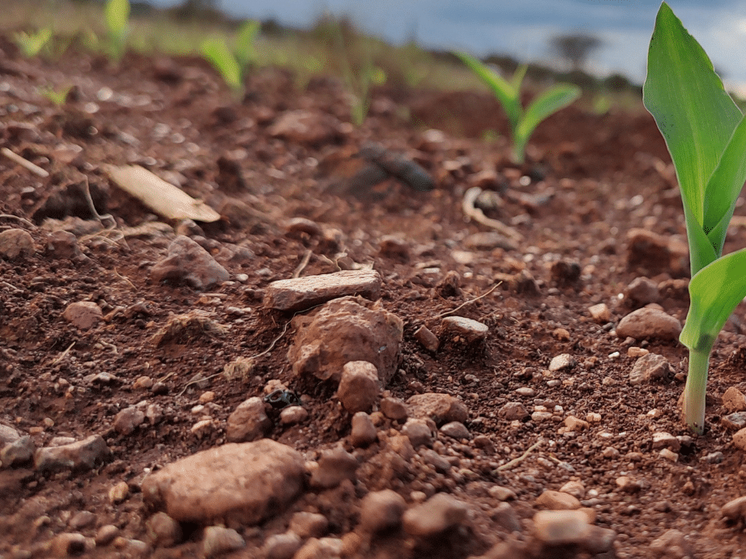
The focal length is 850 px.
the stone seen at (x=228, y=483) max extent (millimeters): 34
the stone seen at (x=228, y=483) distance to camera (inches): 7.0
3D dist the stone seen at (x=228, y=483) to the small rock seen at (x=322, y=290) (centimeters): 7.3
